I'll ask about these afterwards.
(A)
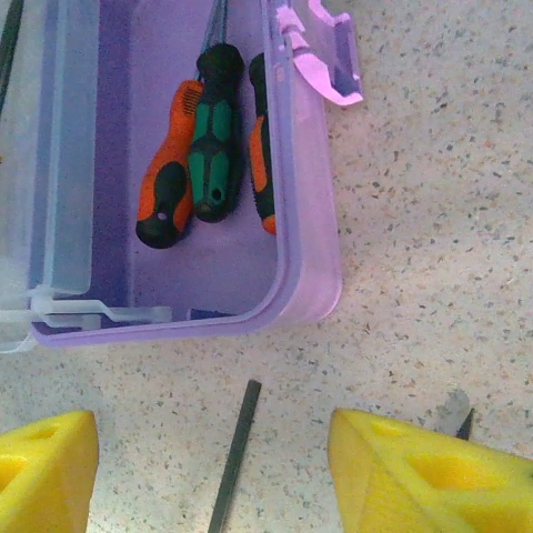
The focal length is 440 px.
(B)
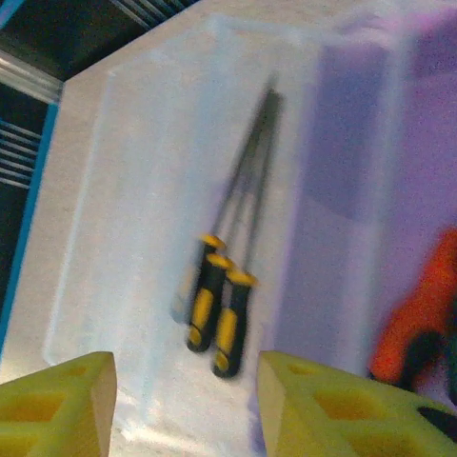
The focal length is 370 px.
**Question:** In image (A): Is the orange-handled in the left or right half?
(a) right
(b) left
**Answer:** b

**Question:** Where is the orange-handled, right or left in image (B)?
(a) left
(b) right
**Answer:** b

